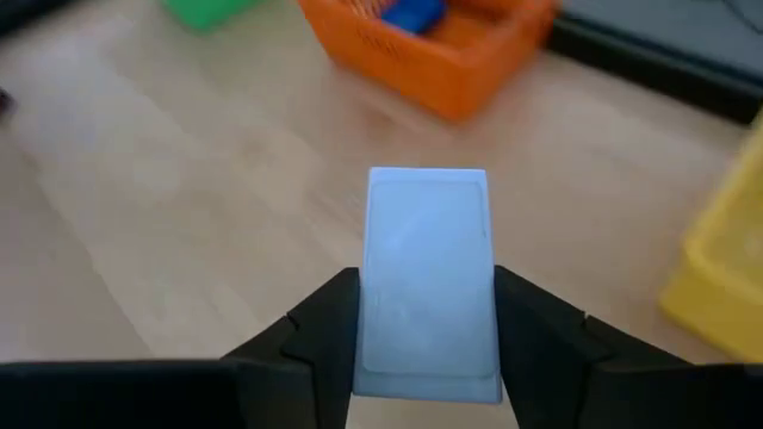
> Is the white block at (427, 328) narrow enough to be grasped by fingers that can open only to 69 mm?
A. Yes B. No
A
> Could you check if the yellow tray at (711, 298) is to the left or right of the orange tray at (446, 66) in this image?
A. right B. left
A
> The orange tray at (446, 66) doesn't move, so does the white block at (427, 328) have to travel farther from the camera or closer to the camera to get to it?
A. closer B. farther
B
> Which vertical direction in the frame gets the yellow tray at (711, 298) over to the orange tray at (446, 66)?
A. down B. up
B
> Seen in the photo, is the yellow tray at (711, 298) positioned left or right of the white block at (427, 328)?
A. right B. left
A
> With the camera as the reference point, is the yellow tray at (711, 298) farther or closer than the orange tray at (446, 66)?
A. closer B. farther
A
